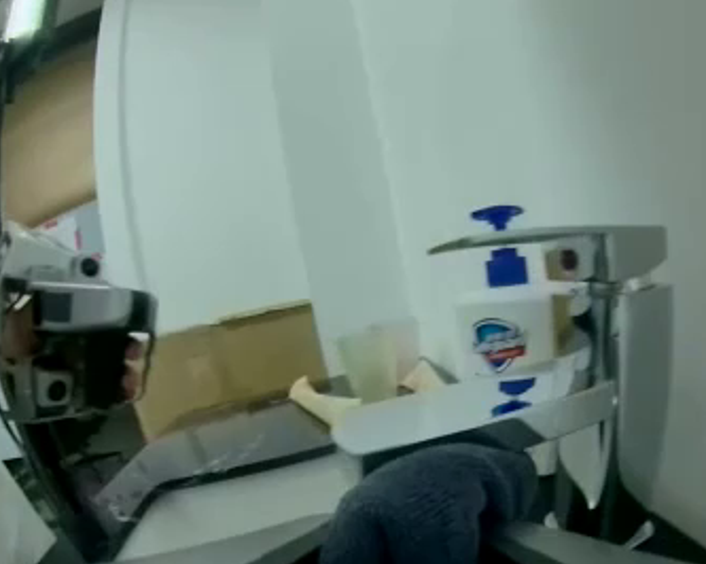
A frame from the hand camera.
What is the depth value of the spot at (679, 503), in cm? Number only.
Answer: 10.6
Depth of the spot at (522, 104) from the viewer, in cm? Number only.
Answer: 24.2
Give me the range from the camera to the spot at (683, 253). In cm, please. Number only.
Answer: 12.2
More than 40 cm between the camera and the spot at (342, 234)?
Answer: Yep.
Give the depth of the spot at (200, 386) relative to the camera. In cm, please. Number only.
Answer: 92.1
